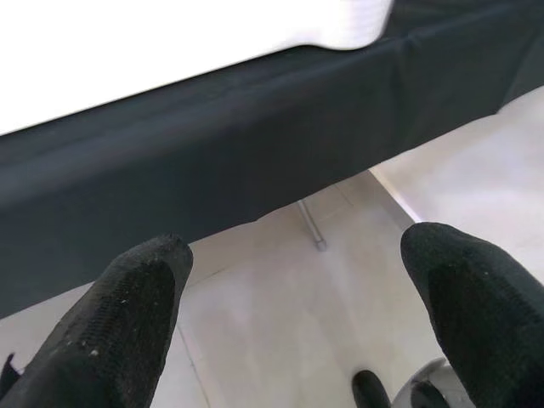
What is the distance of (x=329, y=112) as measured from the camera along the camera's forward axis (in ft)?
0.834

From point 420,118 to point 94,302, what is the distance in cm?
30.6

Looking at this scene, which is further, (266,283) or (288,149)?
(266,283)

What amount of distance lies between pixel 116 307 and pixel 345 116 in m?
0.233

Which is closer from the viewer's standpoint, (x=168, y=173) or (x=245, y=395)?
(x=168, y=173)

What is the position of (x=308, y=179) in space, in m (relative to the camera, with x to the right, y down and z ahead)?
(0.031, -0.023, 0.304)

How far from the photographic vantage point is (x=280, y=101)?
230mm

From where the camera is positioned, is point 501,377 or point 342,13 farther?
point 342,13

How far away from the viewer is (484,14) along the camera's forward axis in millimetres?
251

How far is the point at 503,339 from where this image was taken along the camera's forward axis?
0.062 metres

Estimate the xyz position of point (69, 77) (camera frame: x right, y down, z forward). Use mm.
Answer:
(-112, -70, 189)

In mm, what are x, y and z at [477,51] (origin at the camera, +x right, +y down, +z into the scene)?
(162, -123, 273)

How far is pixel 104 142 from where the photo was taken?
20.4 cm

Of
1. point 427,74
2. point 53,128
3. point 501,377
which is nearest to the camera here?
point 501,377

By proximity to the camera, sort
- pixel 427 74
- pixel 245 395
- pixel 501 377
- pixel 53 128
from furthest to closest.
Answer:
pixel 245 395
pixel 427 74
pixel 53 128
pixel 501 377

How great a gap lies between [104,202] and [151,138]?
0.182 ft

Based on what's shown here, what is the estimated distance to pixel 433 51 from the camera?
0.254 m

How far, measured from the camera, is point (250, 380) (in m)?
0.762

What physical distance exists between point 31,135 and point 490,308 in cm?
23.4

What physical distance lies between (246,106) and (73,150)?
10.6cm

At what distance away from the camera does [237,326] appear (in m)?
0.816

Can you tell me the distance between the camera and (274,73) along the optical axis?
227 mm

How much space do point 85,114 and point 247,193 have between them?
127 mm
